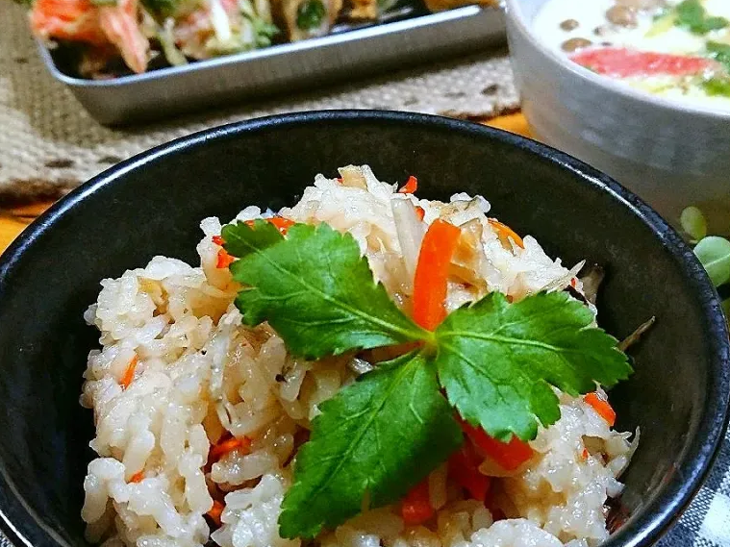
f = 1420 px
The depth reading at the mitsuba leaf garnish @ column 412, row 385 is 10 in.
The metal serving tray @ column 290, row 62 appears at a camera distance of 16 in.
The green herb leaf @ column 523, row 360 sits 10 in from the camera.
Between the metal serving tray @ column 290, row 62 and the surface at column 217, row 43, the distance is 1 in.
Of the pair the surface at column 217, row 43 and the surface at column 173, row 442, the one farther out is the surface at column 217, row 43.
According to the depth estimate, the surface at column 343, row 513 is 9 in from the camera.
